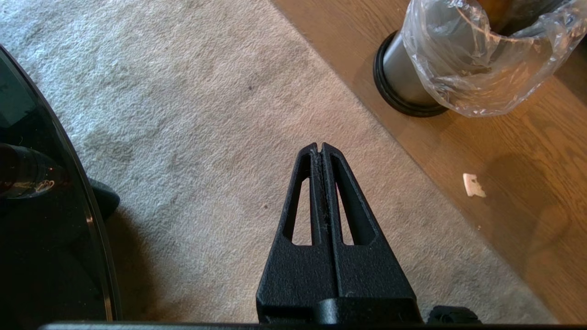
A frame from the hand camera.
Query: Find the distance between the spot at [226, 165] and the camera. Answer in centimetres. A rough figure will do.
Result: It's about 70 centimeters away.
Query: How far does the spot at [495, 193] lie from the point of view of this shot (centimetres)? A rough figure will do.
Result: 71 centimeters from the camera.
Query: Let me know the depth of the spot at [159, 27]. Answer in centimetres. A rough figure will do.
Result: I'd estimate 75 centimeters.
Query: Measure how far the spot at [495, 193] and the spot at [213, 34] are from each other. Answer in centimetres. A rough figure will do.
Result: I get 78 centimeters.
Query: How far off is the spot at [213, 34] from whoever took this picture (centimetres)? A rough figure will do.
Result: Estimated at 75 centimeters.
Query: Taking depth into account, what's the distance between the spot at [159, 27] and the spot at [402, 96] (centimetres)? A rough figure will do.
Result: About 62 centimeters.
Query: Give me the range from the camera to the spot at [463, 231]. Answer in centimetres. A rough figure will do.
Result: Close to 69 centimeters.
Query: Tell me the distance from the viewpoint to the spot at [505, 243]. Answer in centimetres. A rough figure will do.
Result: Around 69 centimeters.
